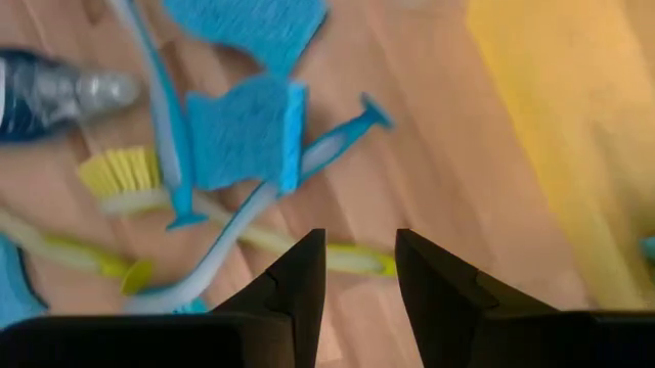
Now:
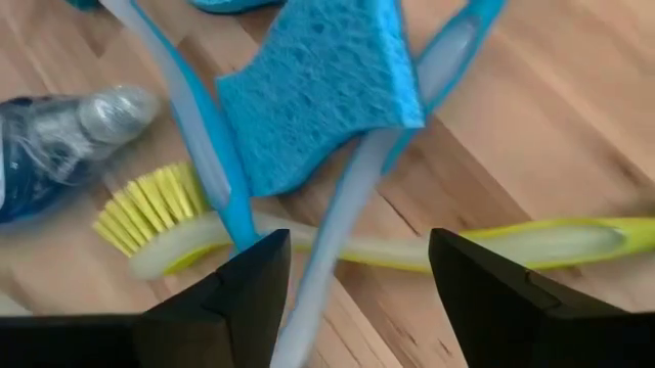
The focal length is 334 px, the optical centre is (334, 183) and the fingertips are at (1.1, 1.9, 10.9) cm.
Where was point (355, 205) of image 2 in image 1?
[256, 210]
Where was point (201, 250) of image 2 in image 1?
[150, 207]
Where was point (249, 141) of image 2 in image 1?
[200, 150]
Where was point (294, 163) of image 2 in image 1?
[225, 178]
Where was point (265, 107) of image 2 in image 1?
[215, 136]
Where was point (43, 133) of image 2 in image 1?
[45, 93]
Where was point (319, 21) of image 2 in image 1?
[257, 109]
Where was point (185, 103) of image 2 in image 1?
[160, 105]
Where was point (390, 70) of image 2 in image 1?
[283, 160]
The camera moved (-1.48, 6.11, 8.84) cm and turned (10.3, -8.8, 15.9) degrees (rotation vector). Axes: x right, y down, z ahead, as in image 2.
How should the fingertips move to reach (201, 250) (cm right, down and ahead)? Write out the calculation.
In image 1: (150, 207)
Lens distortion: small
With the camera's turn undone = (150, 207) rotated by (-10.3, 8.8, -15.9) degrees = (227, 306)
Disparity in y = 306 − 250 = 56 px
Pixels from centre = 306 − 183 = 123 px
Depth = (focal length × move down − pixels from centre × move ahead) ÷ disparity = (334 × 6.11 − 123 × 8.84) ÷ 56 = (2040.74 − 1087.32) ÷ 56 = 953.42 ÷ 56 = 17.0 cm
Right of the camera = (x − centre x) × depth ÷ focal length = (201 − 334) × 17.0 ÷ 334 = -6.8 cm
Down from the camera = (y − centre y) × depth ÷ focal length = (250 − 183) × 17.0 ÷ 334 = 3.4 cm
Offset = (right, down, depth) − fingertips = (-6.8, 3.4, 17.0) − (1.1, 1.9, 10.9) = (-7.9, 1.5, 6.1) cm
Would closing now pinch that exact spot? no
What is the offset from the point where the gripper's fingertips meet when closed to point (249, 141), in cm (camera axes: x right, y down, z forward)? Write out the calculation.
In image 1: (200, 150)
Lens distortion: small
With the camera's turn undone = (200, 150) rotated by (-10.3, 8.8, -15.9) degrees = (260, 239)
Disparity in y = 239 − 141 = 98 px
Pixels from centre = 239 − 183 = 56 px
Depth = (focal length × move down − pixels from centre × move ahead) ÷ disparity = (334 × 6.11 − 56 × 8.84) ÷ 98 = (2040.74 − 495.04) ÷ 98 = 1545.7 ÷ 98 = 15.8 cm
Right of the camera = (x − centre x) × depth ÷ focal length = (249 − 334) × 15.8 ÷ 334 = -4.0 cm
Down from the camera = (y − centre y) × depth ÷ focal length = (141 − 183) × 15.8 ÷ 334 = -2.0 cm
Offset = (right, down, depth) − fingertips = (-4.0, -2.0, 15.8) − (1.1, 1.9, 10.9) = (-5.1, -3.9, 4.9) cm
Would closing now pinch that exact spot? no
